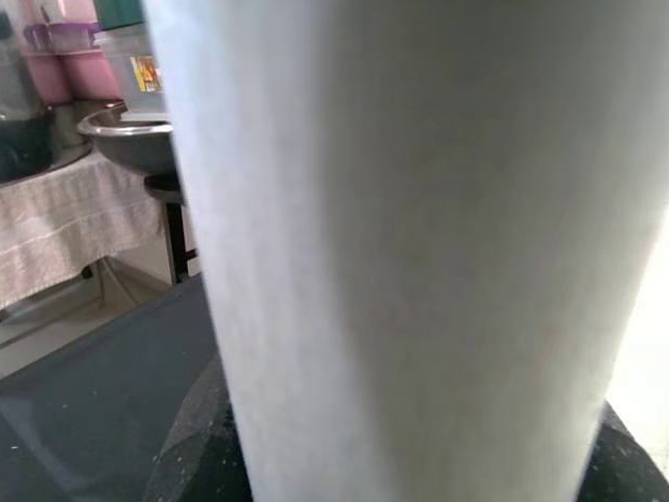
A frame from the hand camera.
Input: Tell me if the surface at (623, 443) is nearer to the camera than 16 centimetres.
Output: yes
Input: Let me know the depth of the surface at (93, 173). Roughly is fine. Write numbers in words.
Output: eighty-two centimetres
Input: From the viewpoint of this shot, is the surface at (206, 386) under 5.4 centimetres away?
Output: no
